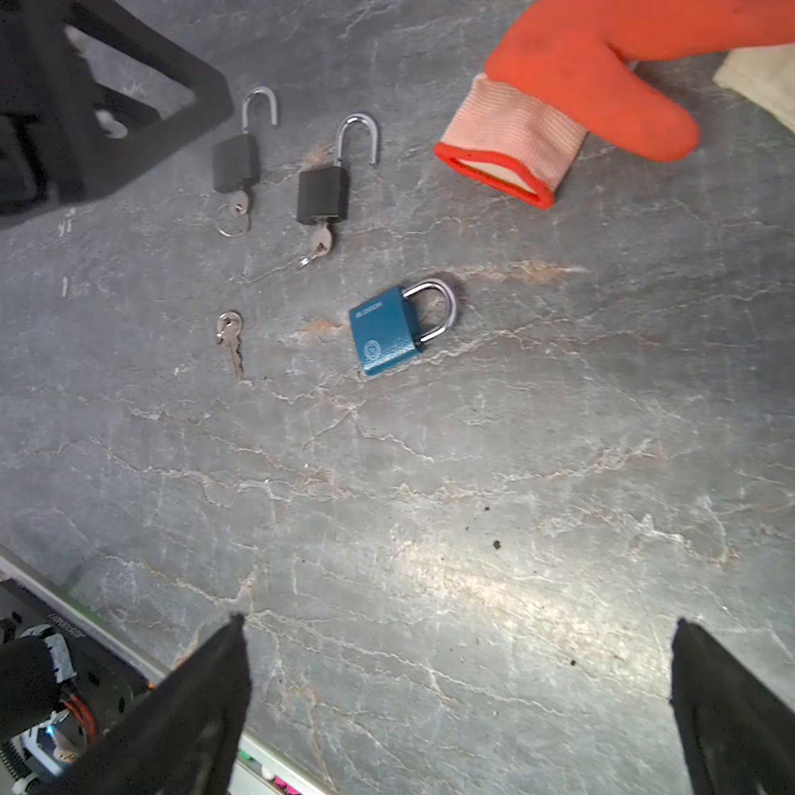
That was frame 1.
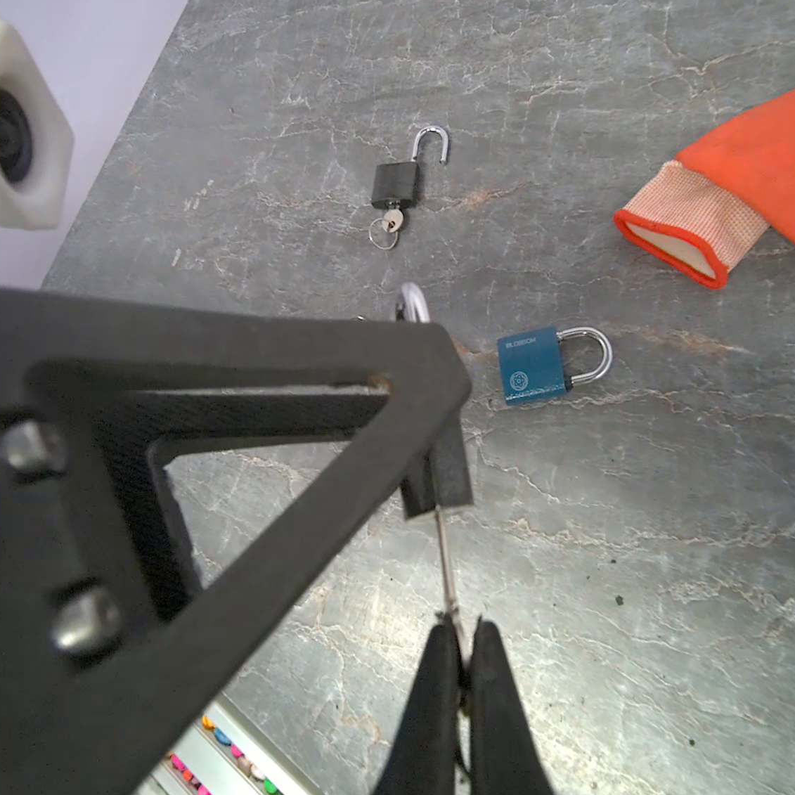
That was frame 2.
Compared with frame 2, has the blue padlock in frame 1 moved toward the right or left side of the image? Left
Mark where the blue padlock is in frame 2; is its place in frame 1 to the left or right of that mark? Left
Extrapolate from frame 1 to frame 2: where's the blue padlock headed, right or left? Right
